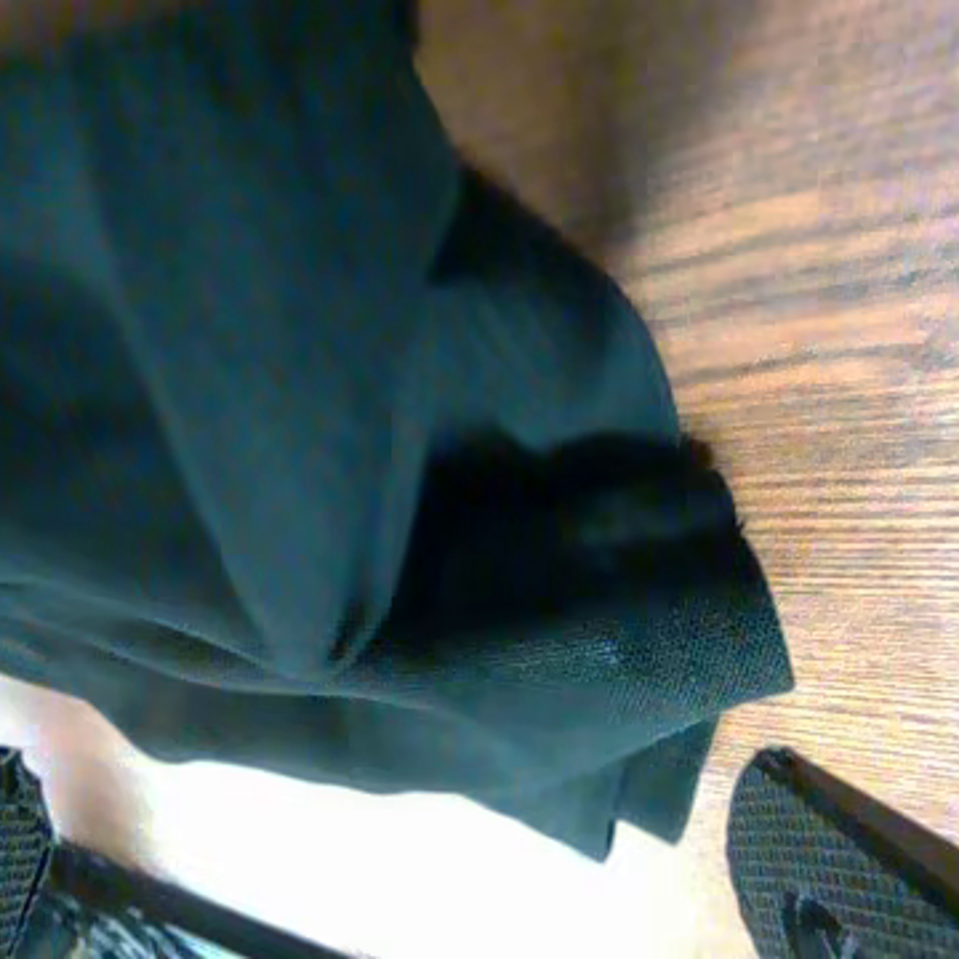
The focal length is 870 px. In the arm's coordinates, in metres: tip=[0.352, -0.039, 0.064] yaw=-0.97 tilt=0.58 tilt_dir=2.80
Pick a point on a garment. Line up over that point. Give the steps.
Garment: at (376, 520)
Where the gripper would land: (579, 447)
Error right in the image ≈ -0.025 m
Error up in the image ≈ -0.007 m
Image right, in the arm's axes = (cos(yaw), sin(yaw)) = (cos(-0.97), sin(-0.97)) = (0.565, -0.825)
Image up, in the arm's axes = (-sin(yaw), cos(yaw)) = (0.825, 0.565)
Move = error right * image right + error up * image up = -0.025 * (0.565, -0.825) + (-0.007) * (0.825, 0.565) = (-0.020, 0.017) m
Goal = tip + move = (0.352, -0.039) + (-0.020, 0.017) = (0.332, -0.022) m
Distance to move = sqrt((-0.020)^2 + 0.017^2) = 0.026 m
Already lined up (within 0.02 m)? 0.026 >= 0.02, so no
